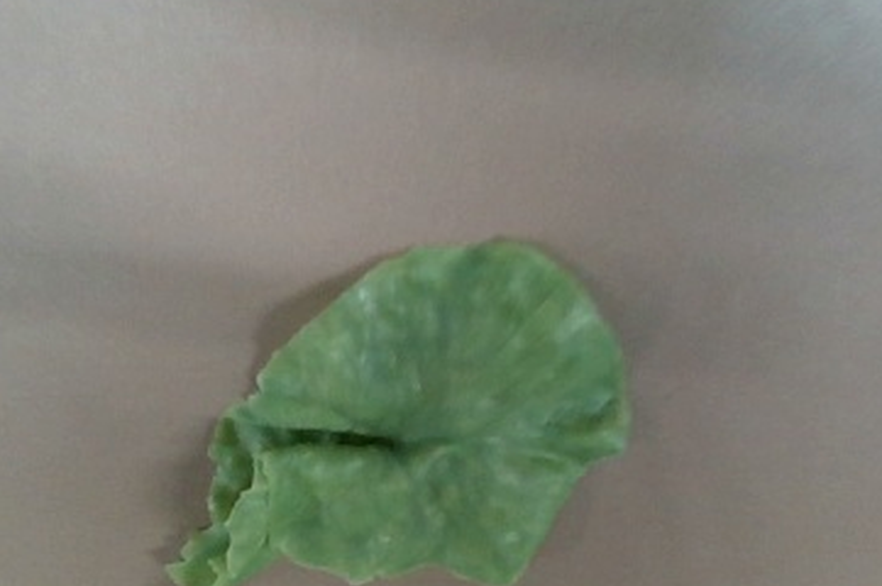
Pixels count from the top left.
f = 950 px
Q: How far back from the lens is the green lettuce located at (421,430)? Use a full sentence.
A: The camera sees the green lettuce located at (421,430) at a depth of 28.4 centimetres.
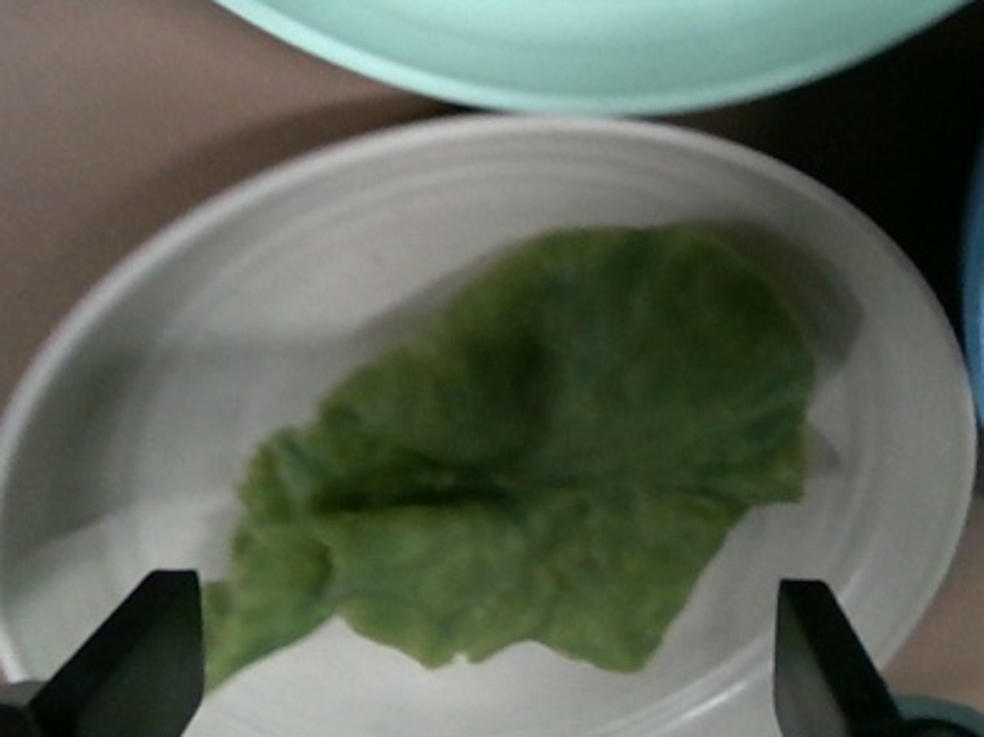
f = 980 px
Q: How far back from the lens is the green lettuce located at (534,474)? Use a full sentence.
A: The camera sees the green lettuce located at (534,474) at a depth of 20.0 centimetres.
